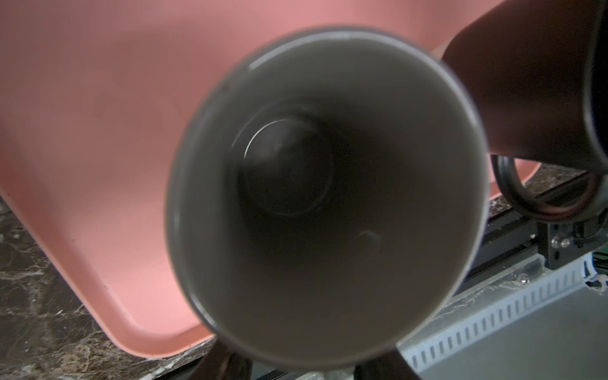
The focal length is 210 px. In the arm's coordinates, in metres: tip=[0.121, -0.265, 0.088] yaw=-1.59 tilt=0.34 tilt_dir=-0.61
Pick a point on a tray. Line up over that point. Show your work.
Tray: at (110, 69)
Spot straight below the gripper: (279, 240)
Gap right in the picture ≈ -0.099 m
Gap up in the picture ≈ 0.111 m
Picture right, in the arm's axes = (cos(yaw), sin(yaw)) = (cos(-1.59), sin(-1.59)) = (-0.019, -1.000)
Picture up, in the arm's axes = (-sin(yaw), cos(yaw)) = (1.000, -0.019)
Move = gap right * picture right + gap up * picture up = -0.099 * (-0.019, -1.000) + 0.111 * (1.000, -0.019) = (0.113, 0.097) m
Target = tip + move = (0.121, -0.265) + (0.113, 0.097) = (0.234, -0.168) m
Length of the move = sqrt(0.113^2 + 0.097^2) = 0.149 m
Already lined up (within 0.02 m)? 0.149 >= 0.02, so no
